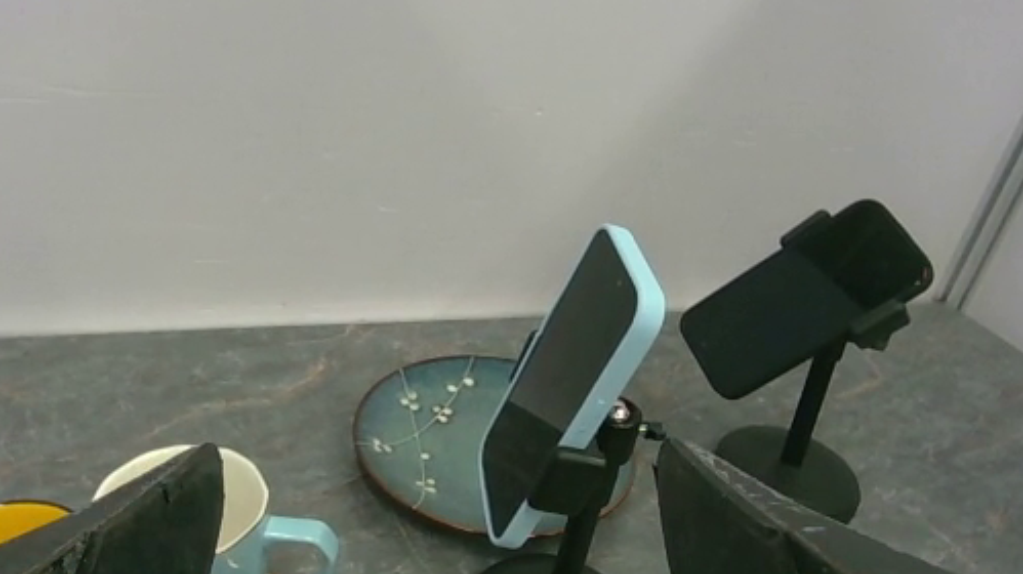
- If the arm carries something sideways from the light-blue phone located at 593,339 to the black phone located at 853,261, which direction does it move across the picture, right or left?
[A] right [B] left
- [A] right
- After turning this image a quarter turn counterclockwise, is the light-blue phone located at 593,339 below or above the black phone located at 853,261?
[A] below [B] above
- [A] below
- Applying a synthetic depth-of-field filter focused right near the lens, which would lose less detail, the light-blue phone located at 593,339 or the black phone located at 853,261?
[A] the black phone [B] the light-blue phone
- [B] the light-blue phone
